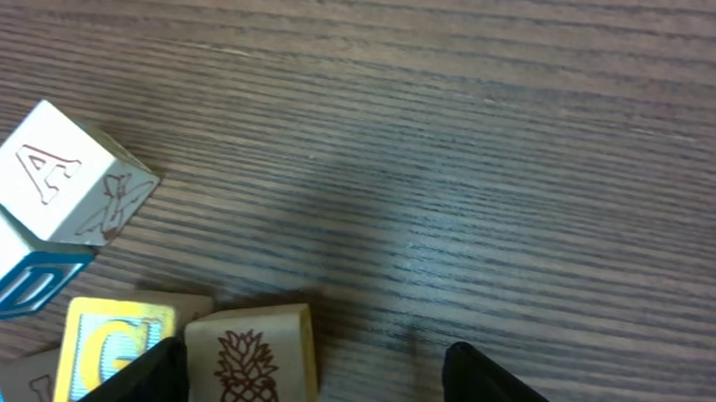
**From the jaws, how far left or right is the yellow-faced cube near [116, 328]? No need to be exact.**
left 2 inches

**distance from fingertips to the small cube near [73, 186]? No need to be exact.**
3 inches

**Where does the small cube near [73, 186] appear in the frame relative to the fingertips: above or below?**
above

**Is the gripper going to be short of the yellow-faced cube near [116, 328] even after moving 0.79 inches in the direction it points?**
no

